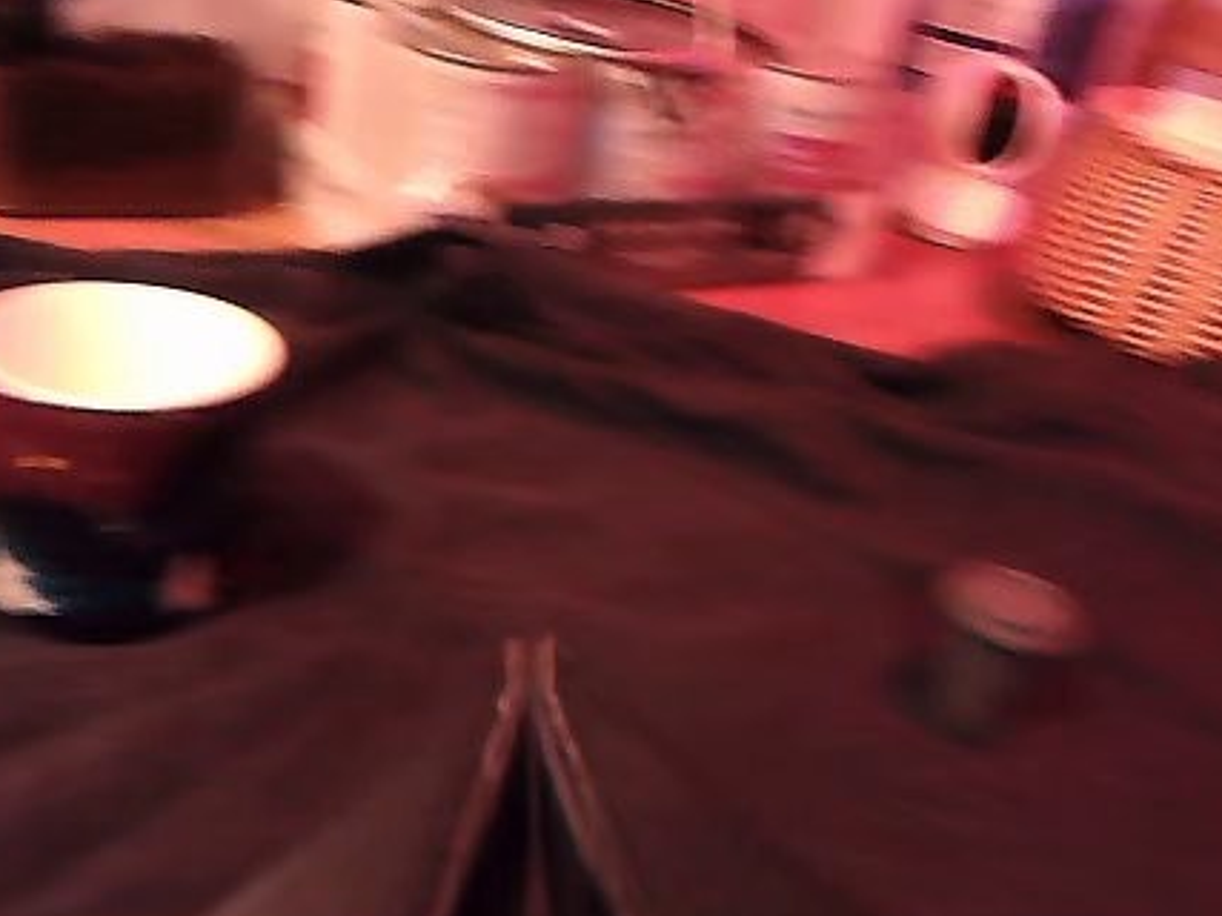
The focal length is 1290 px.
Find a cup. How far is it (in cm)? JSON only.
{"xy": [144, 508], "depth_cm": 33.9}
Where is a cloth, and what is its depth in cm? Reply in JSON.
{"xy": [513, 442], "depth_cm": 49.9}
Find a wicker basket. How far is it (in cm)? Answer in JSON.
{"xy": [1174, 256], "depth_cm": 66.1}
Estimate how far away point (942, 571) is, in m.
0.457
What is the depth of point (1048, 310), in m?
0.749
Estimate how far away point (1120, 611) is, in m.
0.446
